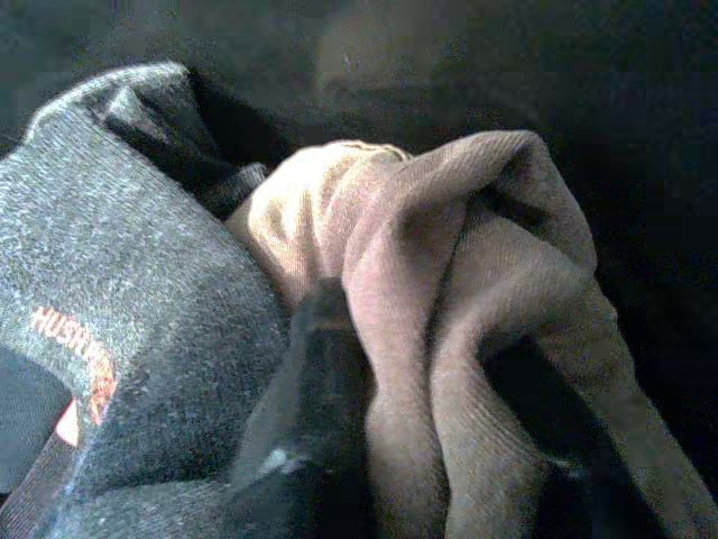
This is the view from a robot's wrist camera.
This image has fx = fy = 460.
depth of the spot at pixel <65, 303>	11.9 centimeters
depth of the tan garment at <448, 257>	7.1 centimeters
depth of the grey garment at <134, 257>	10.6 centimeters
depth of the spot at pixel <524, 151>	7.6 centimeters
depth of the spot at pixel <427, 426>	5.7 centimeters
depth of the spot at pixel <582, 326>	8.2 centimeters
